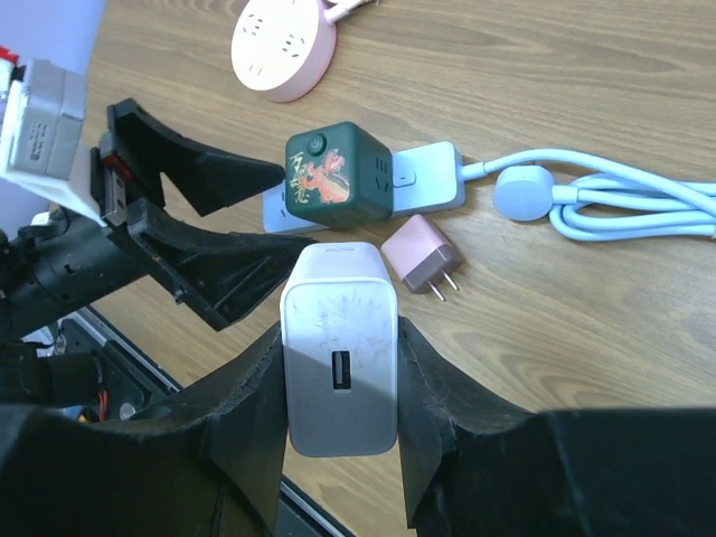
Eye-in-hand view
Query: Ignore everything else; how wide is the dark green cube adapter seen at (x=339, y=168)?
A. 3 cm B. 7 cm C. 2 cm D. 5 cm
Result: B. 7 cm
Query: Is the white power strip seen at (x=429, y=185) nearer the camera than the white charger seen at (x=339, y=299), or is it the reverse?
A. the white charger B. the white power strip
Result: A. the white charger
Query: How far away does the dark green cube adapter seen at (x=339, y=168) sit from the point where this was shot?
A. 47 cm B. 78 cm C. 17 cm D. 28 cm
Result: D. 28 cm
